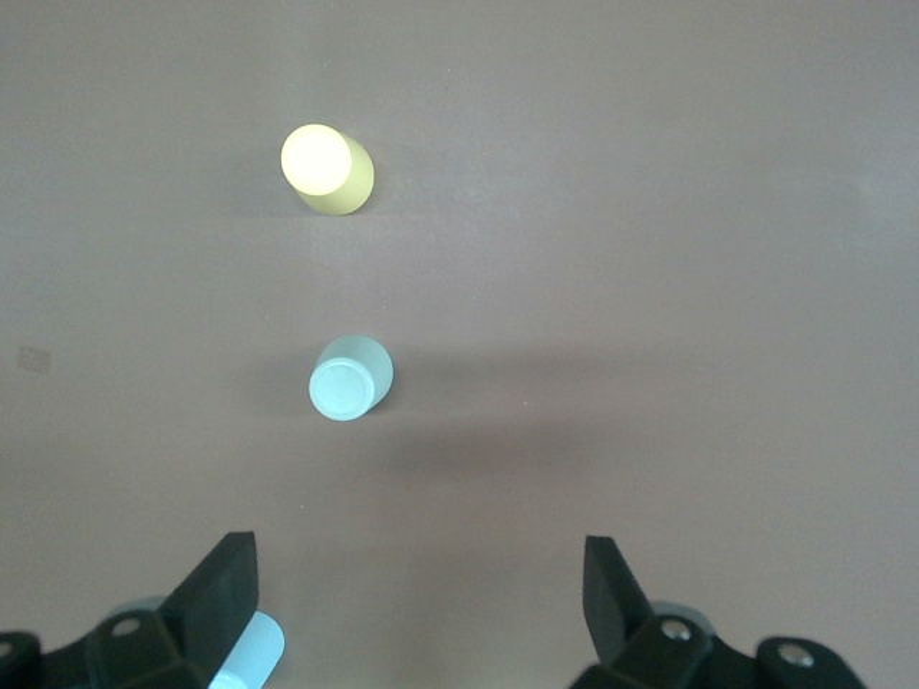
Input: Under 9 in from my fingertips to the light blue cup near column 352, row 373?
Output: no
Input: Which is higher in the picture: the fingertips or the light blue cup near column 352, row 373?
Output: the light blue cup near column 352, row 373
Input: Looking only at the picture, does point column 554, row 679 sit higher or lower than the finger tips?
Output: lower
